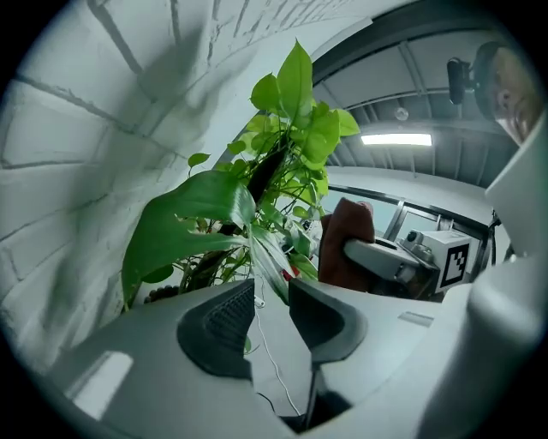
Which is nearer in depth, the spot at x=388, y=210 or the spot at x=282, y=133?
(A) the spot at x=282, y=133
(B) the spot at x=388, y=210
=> (A) the spot at x=282, y=133
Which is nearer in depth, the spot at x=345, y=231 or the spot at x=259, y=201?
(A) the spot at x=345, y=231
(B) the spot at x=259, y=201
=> (A) the spot at x=345, y=231
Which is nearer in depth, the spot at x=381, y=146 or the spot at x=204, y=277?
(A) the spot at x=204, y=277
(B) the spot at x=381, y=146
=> (A) the spot at x=204, y=277
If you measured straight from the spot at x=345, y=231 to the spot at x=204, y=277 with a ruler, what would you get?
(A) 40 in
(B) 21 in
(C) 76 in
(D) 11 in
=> (B) 21 in
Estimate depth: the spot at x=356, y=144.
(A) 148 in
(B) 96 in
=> (B) 96 in
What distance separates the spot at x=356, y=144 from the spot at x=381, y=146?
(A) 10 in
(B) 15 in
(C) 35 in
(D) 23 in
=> (D) 23 in
